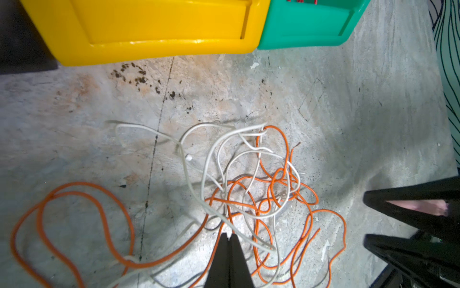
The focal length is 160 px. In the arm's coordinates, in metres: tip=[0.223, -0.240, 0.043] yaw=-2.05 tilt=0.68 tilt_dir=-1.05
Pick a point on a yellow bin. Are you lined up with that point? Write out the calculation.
Yellow bin: pixel (91, 32)
Going straight down, the gripper lands at: (206, 221)
Gap right in the picture ≈ -0.067 m
Gap up in the picture ≈ 0.098 m
Picture right, in the arm's axes = (cos(yaw), sin(yaw)) = (cos(-2.05), sin(-2.05)) = (-0.461, -0.887)
Picture up, in the arm's axes = (-sin(yaw), cos(yaw)) = (0.887, -0.461)
Move = gap right · picture right + gap up · picture up = -0.067 · (-0.461, -0.887) + 0.098 · (0.887, -0.461) = (0.118, 0.014) m
Target = tip + move = (0.223, -0.240) + (0.118, 0.014) = (0.341, -0.226) m
Length of the move = √(0.118² + 0.014²) = 0.119 m
Lined up (within 0.02 m)? 0.119 ≥ 0.02, so no
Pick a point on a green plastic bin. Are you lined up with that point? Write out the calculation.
Green plastic bin: pixel (299, 24)
Going straight down, the gripper lands at: (206, 221)
Gap right in the picture ≈ 0.064 m
Gap up in the picture ≈ 0.146 m
Picture right, in the arm's axes = (cos(yaw), sin(yaw)) = (cos(-2.05), sin(-2.05)) = (-0.461, -0.887)
Picture up, in the arm's axes = (-sin(yaw), cos(yaw)) = (0.887, -0.461)
Move = gap right · picture right + gap up · picture up = 0.064 · (-0.461, -0.887) + 0.146 · (0.887, -0.461) = (0.100, -0.124) m
Target = tip + move = (0.223, -0.240) + (0.100, -0.124) = (0.323, -0.364) m
Length of the move = √(0.100² + (-0.124)²) = 0.159 m
Lined up (within 0.02 m)? 0.159 ≥ 0.02, so no
